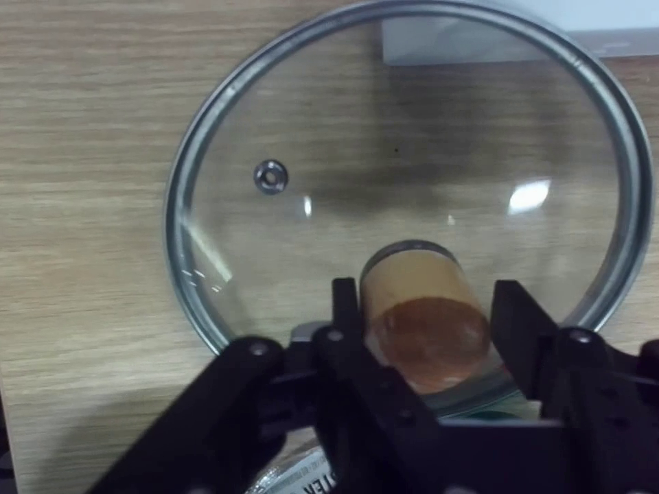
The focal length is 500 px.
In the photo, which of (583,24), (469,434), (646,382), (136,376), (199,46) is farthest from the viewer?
(136,376)

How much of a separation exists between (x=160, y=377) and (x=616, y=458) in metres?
0.20

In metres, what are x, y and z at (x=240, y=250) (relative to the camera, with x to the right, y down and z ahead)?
(-0.039, 0.002, 0.224)

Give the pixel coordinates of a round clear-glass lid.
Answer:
[408,198]

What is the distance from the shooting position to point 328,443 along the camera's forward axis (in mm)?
117

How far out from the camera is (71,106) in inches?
8.26

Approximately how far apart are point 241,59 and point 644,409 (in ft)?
0.61

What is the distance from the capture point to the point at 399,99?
8.46 inches

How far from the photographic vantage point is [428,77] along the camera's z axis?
8.41 inches

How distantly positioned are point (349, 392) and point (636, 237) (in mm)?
148

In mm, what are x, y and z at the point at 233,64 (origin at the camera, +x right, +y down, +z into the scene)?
(-40, -76, 209)

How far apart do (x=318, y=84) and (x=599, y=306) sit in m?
0.15

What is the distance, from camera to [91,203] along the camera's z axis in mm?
217

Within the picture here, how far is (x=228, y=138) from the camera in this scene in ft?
0.70

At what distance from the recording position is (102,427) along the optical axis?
0.24 m

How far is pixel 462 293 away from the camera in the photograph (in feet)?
0.50

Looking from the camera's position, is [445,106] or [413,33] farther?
[445,106]

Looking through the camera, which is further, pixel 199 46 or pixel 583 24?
pixel 199 46
